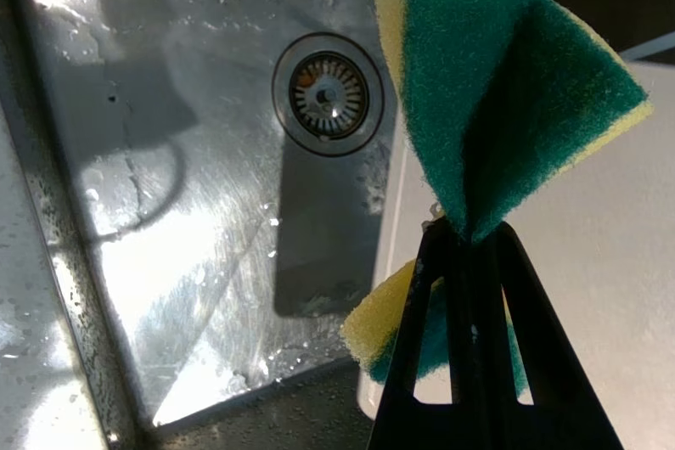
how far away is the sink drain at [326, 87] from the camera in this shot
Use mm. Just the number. 508
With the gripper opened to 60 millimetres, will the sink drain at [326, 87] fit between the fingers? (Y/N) N
